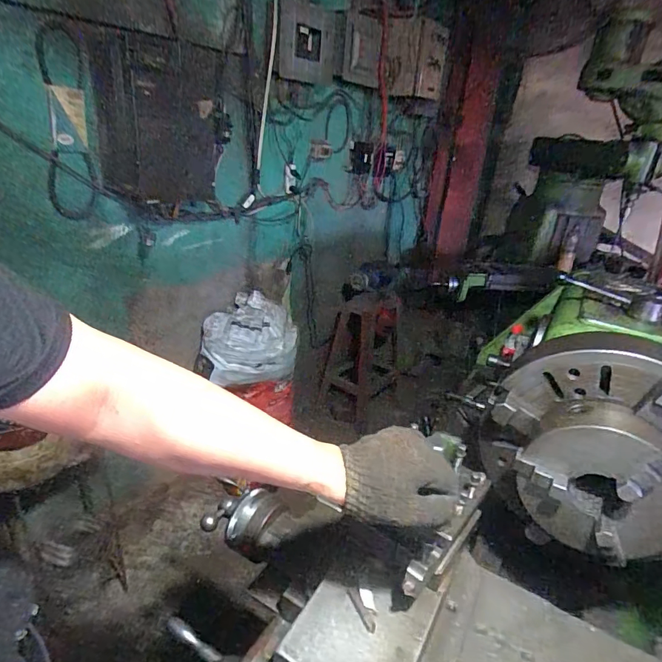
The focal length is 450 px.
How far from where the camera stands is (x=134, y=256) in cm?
150.2

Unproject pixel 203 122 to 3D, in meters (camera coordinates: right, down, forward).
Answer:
(-0.399, -0.653, 1.395)

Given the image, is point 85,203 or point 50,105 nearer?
point 50,105

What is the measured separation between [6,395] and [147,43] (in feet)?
3.889

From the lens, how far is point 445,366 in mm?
2770

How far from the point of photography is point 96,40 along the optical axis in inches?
43.66

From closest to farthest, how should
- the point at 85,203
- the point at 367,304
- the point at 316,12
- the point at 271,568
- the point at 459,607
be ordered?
the point at 459,607
the point at 271,568
the point at 85,203
the point at 316,12
the point at 367,304

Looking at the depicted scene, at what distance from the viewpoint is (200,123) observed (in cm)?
139.0

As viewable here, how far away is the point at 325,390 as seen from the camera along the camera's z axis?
2.639m

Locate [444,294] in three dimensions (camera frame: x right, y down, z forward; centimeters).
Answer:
(70.5, -22.9, 277.9)

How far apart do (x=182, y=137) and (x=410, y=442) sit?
1.261 m

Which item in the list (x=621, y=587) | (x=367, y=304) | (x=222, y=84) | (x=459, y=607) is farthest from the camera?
(x=367, y=304)

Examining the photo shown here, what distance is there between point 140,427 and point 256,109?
1550 millimetres

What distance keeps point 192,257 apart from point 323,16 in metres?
1.083

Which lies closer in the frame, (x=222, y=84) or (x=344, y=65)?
(x=222, y=84)

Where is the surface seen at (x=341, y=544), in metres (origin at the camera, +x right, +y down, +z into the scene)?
(0.017, 0.352, 0.737)

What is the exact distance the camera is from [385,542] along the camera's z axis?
71.9 cm

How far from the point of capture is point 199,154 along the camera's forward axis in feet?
4.841

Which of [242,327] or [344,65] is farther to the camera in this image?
[344,65]

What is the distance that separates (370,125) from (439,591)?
2237 mm

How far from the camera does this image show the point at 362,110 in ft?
7.290

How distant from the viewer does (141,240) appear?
1485 millimetres

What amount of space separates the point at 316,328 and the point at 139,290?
1.105 meters
